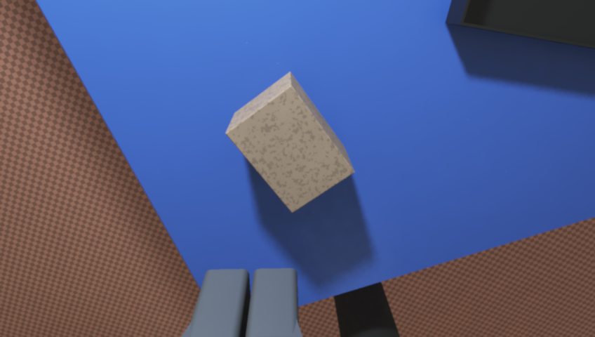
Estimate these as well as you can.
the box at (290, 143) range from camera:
12.9 inches
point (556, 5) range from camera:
13.9 inches
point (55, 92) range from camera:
46.8 inches
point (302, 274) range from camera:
18.2 inches
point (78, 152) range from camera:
49.7 inches
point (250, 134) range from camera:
12.8 inches
